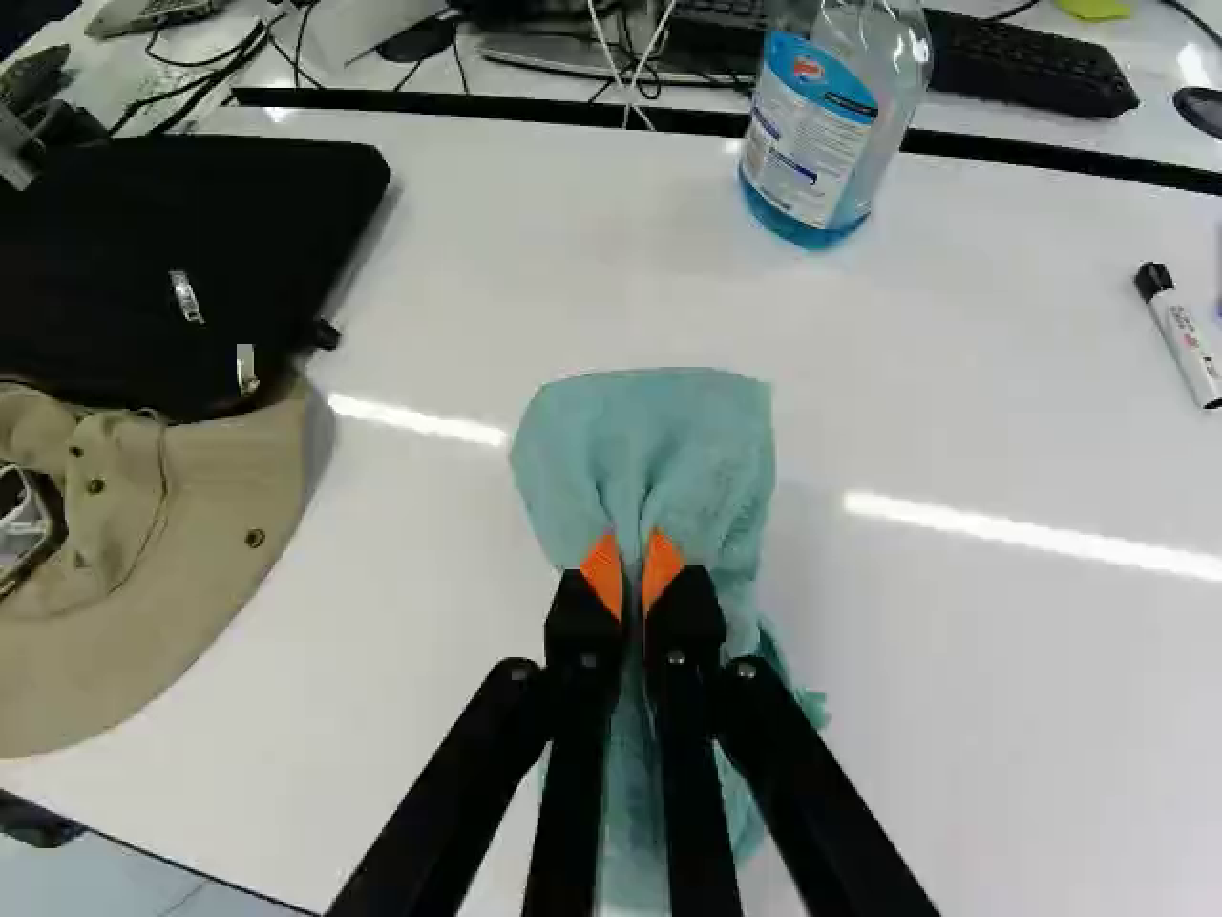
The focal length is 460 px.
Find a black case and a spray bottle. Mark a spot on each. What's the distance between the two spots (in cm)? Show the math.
Black case: pixel (182, 258), depth: about 31.5 cm
Spray bottle: pixel (812, 128), depth: about 29.1 cm
Offset across the image: about 44.2 cm
Depth offset = 31.5 - 29.1 = 2.4 cm
Total distance = sqrt(offset across the image^2 + depth offset^2) = sqrt(44.2^2 + 2.4^2) = 44.3 cm
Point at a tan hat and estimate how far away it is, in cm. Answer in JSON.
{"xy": [178, 554], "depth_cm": 27.6}
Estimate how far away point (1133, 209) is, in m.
0.361
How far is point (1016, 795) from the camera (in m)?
0.218
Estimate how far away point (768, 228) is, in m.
0.367
